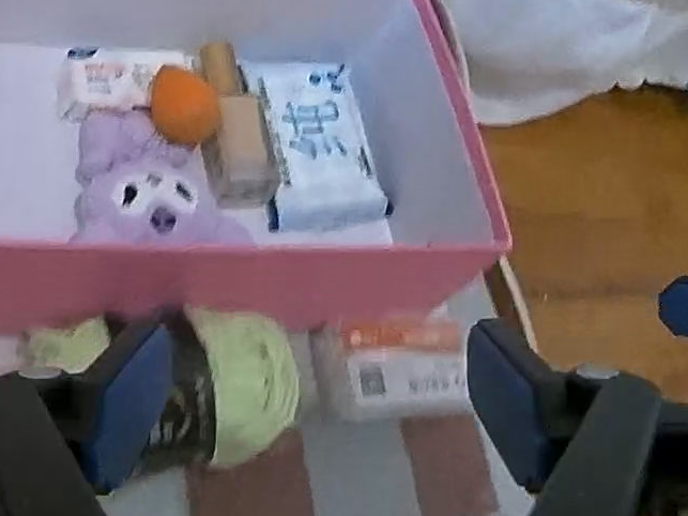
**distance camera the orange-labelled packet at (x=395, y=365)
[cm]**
43.3 cm

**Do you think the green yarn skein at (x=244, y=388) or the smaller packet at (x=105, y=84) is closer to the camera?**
The green yarn skein

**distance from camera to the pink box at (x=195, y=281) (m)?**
0.359 m

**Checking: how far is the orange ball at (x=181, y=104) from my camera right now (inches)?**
17.9 in

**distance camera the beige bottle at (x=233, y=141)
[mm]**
474 mm

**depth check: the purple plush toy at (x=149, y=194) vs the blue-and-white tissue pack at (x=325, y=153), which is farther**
The blue-and-white tissue pack

